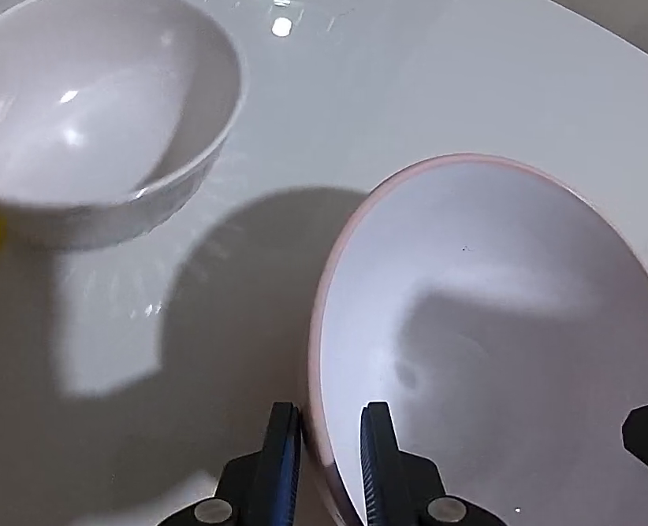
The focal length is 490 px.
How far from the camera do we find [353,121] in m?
0.255

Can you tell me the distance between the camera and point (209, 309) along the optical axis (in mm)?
189

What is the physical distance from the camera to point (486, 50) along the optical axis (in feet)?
1.093

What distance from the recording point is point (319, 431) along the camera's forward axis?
102mm

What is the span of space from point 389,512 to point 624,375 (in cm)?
14.5

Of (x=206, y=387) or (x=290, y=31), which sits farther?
(x=290, y=31)

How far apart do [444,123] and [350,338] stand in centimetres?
16.9

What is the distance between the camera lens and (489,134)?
0.946 ft

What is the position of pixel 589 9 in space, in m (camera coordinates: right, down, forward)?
(0.747, -0.738, 1.098)

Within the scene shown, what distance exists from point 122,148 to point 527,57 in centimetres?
32.1

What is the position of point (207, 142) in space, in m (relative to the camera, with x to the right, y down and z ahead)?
(-0.043, -0.045, 0.171)

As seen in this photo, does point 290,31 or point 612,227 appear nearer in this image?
point 612,227

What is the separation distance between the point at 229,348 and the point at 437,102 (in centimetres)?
19.7

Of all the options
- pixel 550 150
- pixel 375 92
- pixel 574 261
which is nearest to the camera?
pixel 574 261

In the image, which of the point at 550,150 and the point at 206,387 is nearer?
the point at 206,387

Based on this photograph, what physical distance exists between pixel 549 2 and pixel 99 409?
53.6 cm

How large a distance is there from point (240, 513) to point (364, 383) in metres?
0.108

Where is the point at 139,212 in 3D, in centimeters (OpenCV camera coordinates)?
(-5.8, -1.6, 14.4)

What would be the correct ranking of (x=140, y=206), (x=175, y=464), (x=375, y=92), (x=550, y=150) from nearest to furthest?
(x=140, y=206) → (x=175, y=464) → (x=375, y=92) → (x=550, y=150)

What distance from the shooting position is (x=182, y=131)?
20.8 centimetres

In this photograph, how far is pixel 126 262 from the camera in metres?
0.186

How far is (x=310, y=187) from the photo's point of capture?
22.8 centimetres

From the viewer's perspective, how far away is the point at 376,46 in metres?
0.291
